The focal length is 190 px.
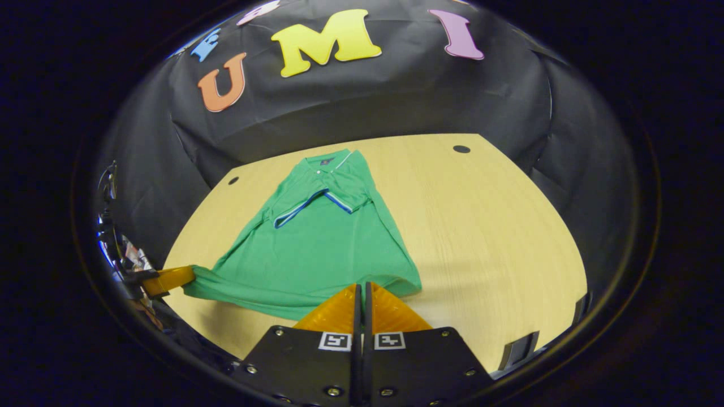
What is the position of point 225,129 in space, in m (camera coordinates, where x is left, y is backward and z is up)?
(0.630, -0.574, 0.408)

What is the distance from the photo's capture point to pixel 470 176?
37.4 cm

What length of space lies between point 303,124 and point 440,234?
24.34 inches

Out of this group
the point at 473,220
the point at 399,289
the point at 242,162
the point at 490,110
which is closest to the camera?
the point at 399,289

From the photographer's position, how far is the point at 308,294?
0.224 meters

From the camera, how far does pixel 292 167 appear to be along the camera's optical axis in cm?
56.3

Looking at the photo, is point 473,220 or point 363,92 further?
point 363,92

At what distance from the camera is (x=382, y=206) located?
338mm

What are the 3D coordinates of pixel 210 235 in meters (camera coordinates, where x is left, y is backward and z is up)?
(0.427, -0.367, -0.086)

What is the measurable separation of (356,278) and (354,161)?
354mm

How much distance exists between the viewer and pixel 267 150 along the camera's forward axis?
2.220 ft

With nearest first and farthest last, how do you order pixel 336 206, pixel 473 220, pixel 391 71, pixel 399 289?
1. pixel 399 289
2. pixel 473 220
3. pixel 336 206
4. pixel 391 71

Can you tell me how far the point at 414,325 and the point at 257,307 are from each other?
0.250m

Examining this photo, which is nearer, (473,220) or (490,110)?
(473,220)

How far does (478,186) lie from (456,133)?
1.191 feet

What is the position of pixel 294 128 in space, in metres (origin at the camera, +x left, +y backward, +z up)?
(0.261, -0.600, 0.346)

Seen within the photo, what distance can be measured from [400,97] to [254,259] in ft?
2.170

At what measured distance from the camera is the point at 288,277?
0.257 meters

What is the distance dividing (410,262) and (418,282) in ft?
0.127

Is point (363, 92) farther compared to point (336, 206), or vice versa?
point (363, 92)

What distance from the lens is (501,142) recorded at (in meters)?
0.560

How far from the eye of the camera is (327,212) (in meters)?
0.357

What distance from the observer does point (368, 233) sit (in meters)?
0.303
